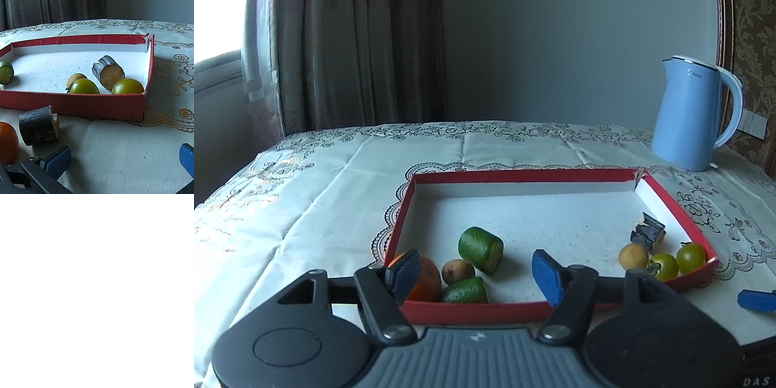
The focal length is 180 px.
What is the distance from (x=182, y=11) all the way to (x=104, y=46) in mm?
912

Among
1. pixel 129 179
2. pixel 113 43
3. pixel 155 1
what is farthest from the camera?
pixel 155 1

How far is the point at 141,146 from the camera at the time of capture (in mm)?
160

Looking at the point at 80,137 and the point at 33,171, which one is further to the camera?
the point at 80,137

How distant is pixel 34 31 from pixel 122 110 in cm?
55.1

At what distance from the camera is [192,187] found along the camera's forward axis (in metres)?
0.06

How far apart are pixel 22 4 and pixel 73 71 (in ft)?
2.58

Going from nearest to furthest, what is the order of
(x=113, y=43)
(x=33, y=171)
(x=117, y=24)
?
(x=33, y=171)
(x=113, y=43)
(x=117, y=24)

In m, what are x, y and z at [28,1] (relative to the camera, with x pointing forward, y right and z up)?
(0.843, -0.389, 0.509)

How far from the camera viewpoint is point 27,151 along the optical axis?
6.61 inches

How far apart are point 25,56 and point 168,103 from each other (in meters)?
0.32

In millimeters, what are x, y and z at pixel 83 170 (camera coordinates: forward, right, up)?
(145, -12, -62)

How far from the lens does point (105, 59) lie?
235mm

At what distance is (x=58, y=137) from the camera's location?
17.3cm

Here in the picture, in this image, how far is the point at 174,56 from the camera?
0.32m

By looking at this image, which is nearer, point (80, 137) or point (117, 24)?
point (80, 137)

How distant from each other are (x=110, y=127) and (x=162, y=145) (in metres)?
0.06

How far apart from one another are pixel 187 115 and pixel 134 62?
138 millimetres

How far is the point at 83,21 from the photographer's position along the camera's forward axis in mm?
611

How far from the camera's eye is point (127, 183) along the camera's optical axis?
0.429 ft

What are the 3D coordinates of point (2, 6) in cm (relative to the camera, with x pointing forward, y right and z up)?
(76.1, -50.1, 45.6)

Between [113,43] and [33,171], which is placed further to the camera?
[113,43]

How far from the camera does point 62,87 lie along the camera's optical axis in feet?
0.85
